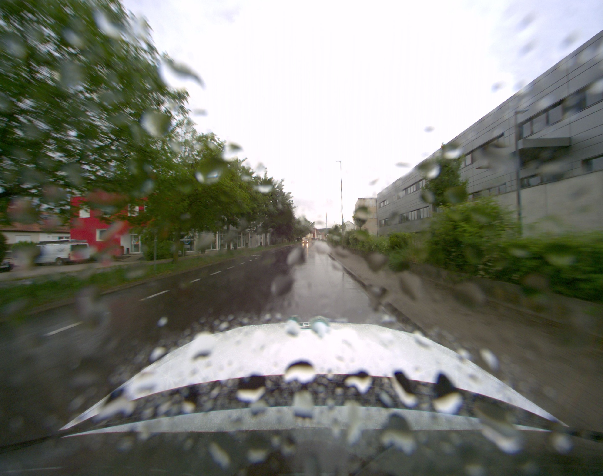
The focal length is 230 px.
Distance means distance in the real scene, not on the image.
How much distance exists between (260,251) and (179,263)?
1326 centimetres

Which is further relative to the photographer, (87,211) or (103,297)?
(87,211)

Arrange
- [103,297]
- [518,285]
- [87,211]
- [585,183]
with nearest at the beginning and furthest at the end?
1. [518,285]
2. [103,297]
3. [87,211]
4. [585,183]

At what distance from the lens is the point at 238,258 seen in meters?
18.4

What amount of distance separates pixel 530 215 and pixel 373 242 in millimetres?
9061

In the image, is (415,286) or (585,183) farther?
(585,183)

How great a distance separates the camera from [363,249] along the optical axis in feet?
51.7

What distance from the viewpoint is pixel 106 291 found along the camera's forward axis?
6.44 meters

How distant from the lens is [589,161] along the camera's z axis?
13.2 meters

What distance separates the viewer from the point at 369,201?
6294 cm

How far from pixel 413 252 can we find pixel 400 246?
1.87 m

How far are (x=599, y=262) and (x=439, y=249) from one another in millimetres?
3208

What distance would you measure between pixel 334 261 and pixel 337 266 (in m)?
2.49

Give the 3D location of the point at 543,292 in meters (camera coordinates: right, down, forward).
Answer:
(3.82, 0.89, 3.63)

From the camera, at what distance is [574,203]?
10793 mm

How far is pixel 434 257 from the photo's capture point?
22.6 feet

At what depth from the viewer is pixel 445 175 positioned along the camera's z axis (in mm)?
10574

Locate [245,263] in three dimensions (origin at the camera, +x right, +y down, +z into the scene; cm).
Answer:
(-385, 167, 1437)

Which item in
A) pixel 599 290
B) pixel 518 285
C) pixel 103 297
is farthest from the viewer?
pixel 103 297

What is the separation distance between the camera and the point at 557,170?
14.3 m

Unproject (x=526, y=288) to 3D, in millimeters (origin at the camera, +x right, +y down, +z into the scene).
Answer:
(3829, 881, 3910)

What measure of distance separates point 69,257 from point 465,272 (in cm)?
2981

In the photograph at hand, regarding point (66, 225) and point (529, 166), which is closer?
point (66, 225)
